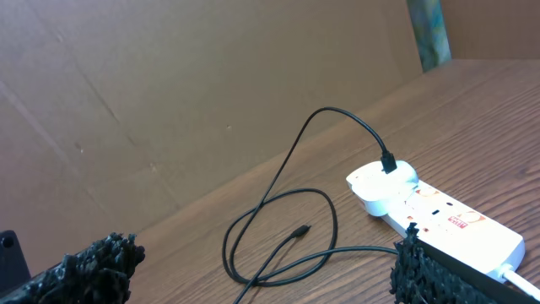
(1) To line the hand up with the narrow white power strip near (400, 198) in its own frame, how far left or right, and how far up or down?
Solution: 0.145 metres right / 0.102 metres down
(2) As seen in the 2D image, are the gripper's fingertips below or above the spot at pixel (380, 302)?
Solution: above
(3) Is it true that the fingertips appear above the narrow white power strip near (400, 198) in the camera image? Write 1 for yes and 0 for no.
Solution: 0
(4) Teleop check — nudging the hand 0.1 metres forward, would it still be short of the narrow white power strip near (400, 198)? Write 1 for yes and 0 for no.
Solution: 1
